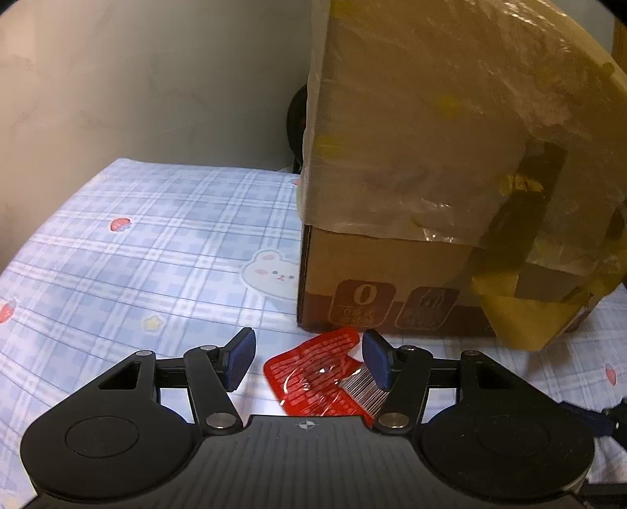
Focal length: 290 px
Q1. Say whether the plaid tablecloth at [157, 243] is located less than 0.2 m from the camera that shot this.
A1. No

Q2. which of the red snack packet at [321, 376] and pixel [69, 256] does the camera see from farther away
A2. Pixel [69, 256]

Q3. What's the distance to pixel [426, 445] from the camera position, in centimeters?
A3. About 4.8 cm

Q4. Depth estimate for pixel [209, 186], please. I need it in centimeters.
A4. About 33.1 cm

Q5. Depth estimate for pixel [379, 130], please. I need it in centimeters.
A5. About 10.1 cm

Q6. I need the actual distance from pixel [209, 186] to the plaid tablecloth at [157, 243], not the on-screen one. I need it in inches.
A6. About 4.6 in

